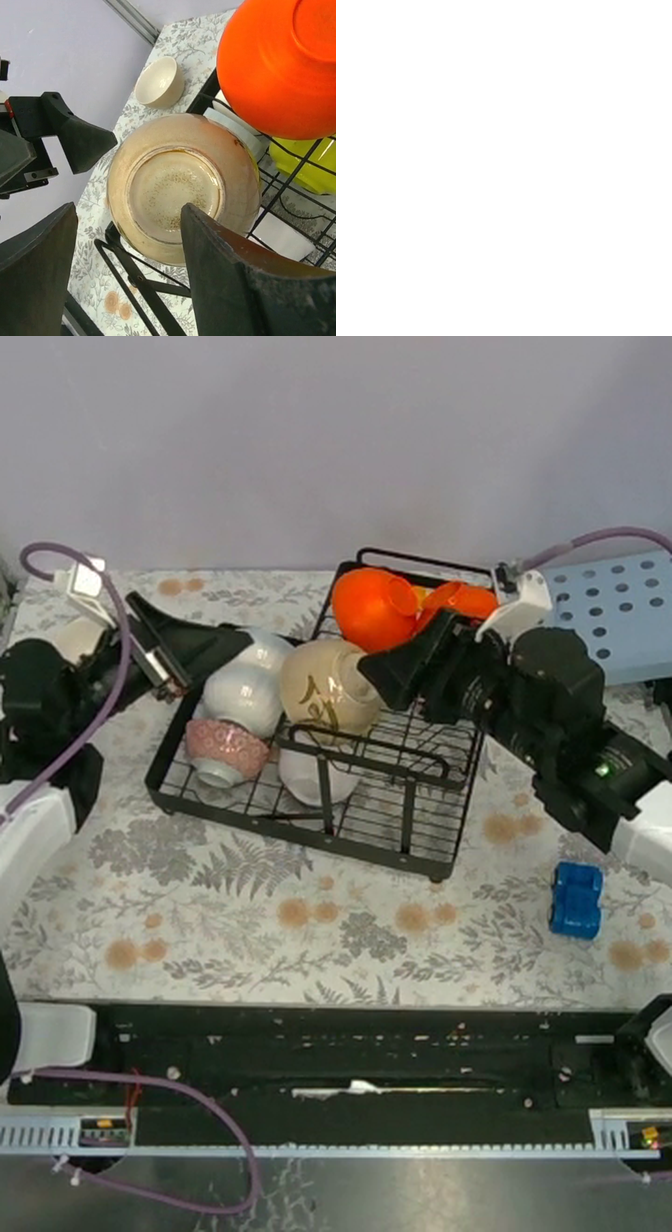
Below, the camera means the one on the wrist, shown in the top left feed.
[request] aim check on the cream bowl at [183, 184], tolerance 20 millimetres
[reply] no
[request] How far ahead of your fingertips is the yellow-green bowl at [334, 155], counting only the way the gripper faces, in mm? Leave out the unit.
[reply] 124
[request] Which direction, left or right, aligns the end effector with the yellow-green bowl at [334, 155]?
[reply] right
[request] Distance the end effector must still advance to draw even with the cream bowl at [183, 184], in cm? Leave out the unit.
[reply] 2.7
